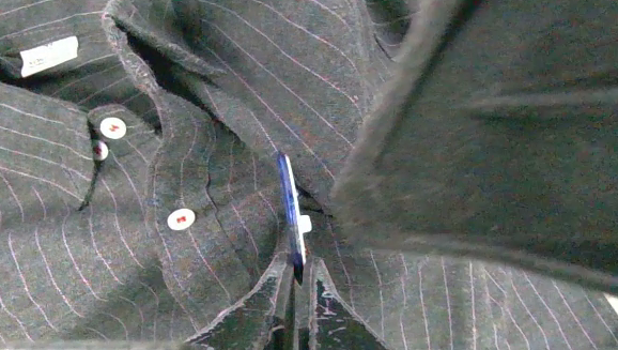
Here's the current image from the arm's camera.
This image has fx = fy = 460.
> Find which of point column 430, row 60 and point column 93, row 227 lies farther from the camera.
point column 93, row 227
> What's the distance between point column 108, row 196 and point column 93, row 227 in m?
0.017
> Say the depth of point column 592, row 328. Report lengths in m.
0.252
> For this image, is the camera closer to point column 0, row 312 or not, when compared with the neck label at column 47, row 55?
Yes.
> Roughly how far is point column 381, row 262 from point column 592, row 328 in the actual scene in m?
0.135
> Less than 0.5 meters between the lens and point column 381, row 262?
Yes.
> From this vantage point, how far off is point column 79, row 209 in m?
0.243
